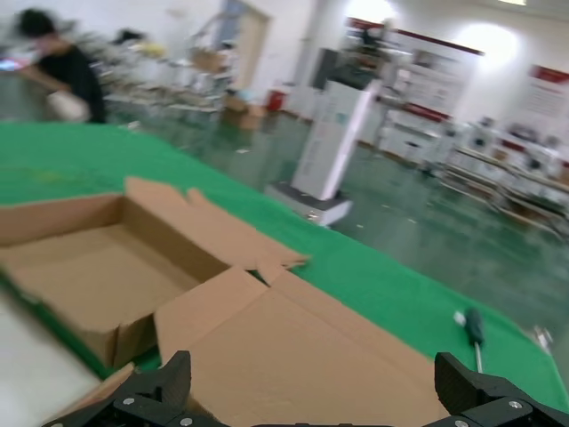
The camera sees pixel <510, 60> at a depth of 5.400 m.
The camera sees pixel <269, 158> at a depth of 4.452 m.
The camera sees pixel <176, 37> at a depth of 5.448 m.
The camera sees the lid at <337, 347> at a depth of 0.388 m.
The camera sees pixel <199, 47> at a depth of 5.026 m.
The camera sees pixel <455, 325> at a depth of 0.613 m.
